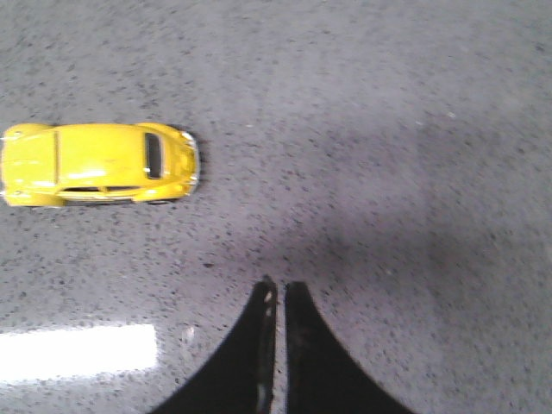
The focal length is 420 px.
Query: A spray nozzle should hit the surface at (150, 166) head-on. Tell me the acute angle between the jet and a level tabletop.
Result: 57°
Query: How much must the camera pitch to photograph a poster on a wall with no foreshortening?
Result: 79°
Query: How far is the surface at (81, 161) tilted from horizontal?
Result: 5°
